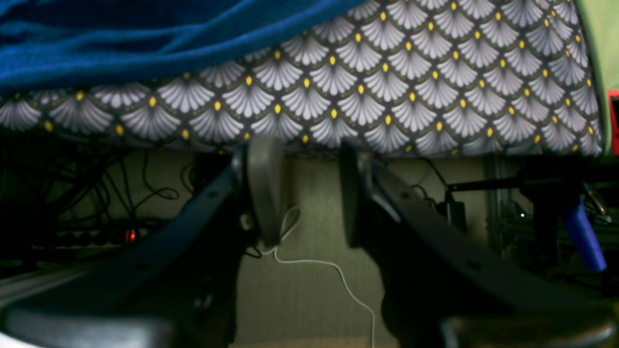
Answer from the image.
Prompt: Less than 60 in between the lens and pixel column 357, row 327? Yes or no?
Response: Yes.

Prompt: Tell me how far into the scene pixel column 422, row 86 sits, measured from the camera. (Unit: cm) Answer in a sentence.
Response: From the viewpoint of this photo, pixel column 422, row 86 is 19.2 cm away.

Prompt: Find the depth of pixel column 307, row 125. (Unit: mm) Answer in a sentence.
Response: The distance from the camera to pixel column 307, row 125 is 176 mm.

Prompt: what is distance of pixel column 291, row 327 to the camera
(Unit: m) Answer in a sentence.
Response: The distance between the lens and pixel column 291, row 327 is 0.910 m.

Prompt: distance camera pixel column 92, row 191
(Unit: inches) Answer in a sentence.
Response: Pixel column 92, row 191 sits 31.8 in from the camera.

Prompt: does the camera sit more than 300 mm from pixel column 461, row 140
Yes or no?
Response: No.

